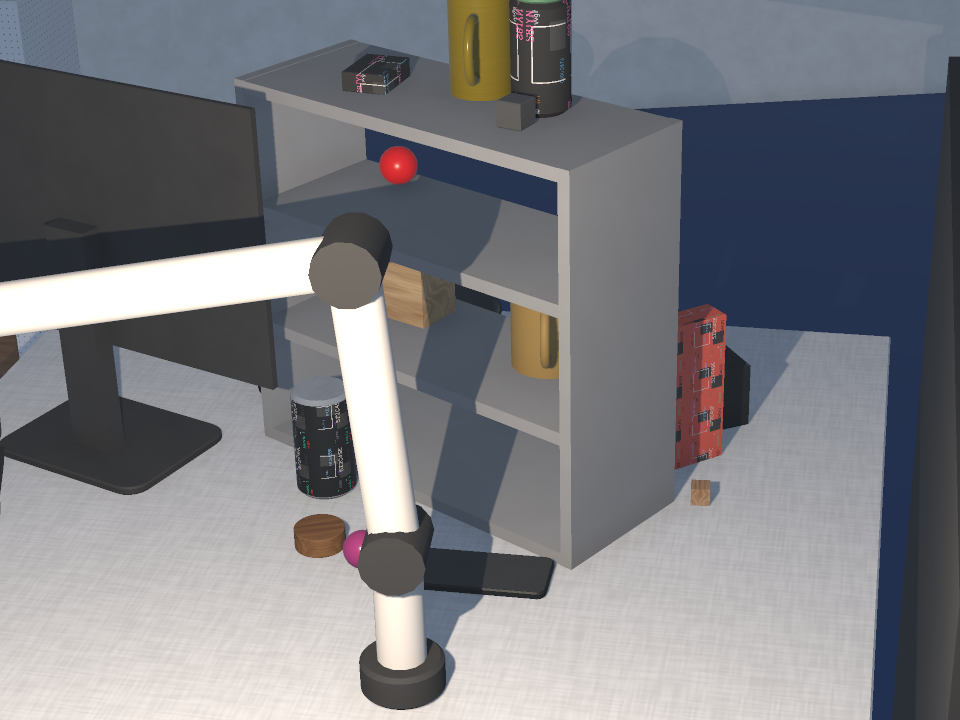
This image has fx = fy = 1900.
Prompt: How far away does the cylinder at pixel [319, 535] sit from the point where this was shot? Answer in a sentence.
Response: The distance between the lens and the cylinder at pixel [319, 535] is 1.97 meters.

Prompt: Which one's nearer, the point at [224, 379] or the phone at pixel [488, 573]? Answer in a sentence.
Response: Looking at the point at [224, 379] and the phone at pixel [488, 573], the camera sits closer to the phone at pixel [488, 573].

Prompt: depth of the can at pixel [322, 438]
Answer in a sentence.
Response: The depth of the can at pixel [322, 438] is 2.04 meters.

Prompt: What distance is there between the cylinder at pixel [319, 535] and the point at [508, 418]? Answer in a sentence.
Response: Taking depth into account, the cylinder at pixel [319, 535] and the point at [508, 418] are 0.24 meters apart.

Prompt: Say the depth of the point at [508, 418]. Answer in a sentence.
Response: The distance from the camera to the point at [508, 418] is 1.92 meters.

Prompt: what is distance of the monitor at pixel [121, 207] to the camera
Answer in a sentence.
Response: The range from the camera to the monitor at pixel [121, 207] is 2.03 meters.

